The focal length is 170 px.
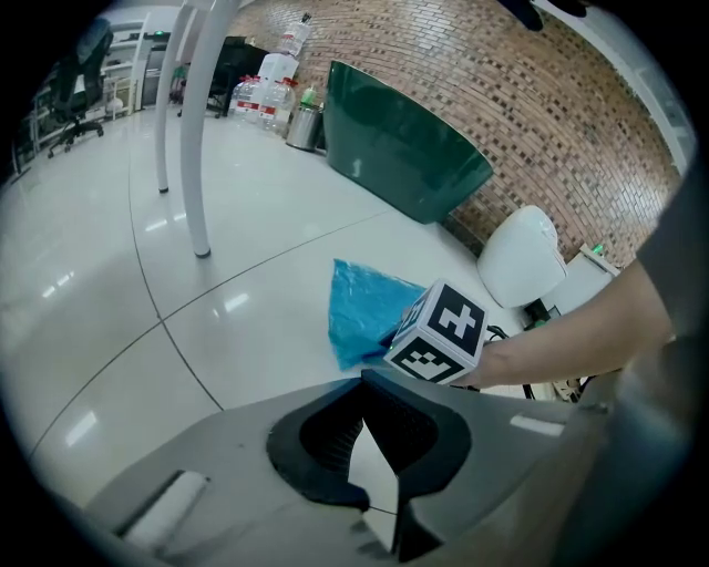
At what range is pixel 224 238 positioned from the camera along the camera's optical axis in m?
0.293

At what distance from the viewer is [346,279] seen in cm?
37.3

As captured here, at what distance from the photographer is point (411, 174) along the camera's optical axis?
735 millimetres

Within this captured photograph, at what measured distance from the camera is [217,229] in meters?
0.297

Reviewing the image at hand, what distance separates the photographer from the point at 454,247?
101.7cm

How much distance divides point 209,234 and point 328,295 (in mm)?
293

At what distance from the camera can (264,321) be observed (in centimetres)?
24.2

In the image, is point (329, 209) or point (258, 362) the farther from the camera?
point (329, 209)

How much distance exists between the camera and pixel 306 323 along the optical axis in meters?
0.273

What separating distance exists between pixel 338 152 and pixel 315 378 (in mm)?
1093

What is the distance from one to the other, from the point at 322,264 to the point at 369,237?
0.785 ft

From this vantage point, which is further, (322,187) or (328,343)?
(322,187)

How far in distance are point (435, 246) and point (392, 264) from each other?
18.00 inches

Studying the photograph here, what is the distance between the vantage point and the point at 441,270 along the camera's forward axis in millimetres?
659

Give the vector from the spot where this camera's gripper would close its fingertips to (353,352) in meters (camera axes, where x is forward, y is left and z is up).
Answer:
(0.164, 0.014, -0.062)

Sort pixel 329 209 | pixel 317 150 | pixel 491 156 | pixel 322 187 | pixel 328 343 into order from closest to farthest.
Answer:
pixel 328 343
pixel 329 209
pixel 322 187
pixel 491 156
pixel 317 150

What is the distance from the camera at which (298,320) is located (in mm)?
270

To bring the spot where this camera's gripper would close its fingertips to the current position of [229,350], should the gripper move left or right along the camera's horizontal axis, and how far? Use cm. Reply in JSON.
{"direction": "left", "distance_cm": 18.7}

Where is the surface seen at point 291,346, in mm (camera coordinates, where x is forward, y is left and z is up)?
(239, 101, -93)

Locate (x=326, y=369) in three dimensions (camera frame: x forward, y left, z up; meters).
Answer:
(0.240, 0.048, -0.130)

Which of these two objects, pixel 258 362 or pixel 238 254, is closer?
pixel 258 362

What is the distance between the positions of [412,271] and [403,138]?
0.658 m

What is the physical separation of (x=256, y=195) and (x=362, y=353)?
0.533m

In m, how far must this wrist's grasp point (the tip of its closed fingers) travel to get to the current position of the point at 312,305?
0.211

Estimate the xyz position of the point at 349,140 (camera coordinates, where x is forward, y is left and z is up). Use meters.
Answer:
(0.739, 0.044, 0.793)

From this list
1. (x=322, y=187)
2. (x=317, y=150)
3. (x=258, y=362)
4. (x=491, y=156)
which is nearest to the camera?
(x=258, y=362)

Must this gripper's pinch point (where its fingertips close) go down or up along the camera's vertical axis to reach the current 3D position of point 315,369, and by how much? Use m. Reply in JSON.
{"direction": "down", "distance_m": 0.073}
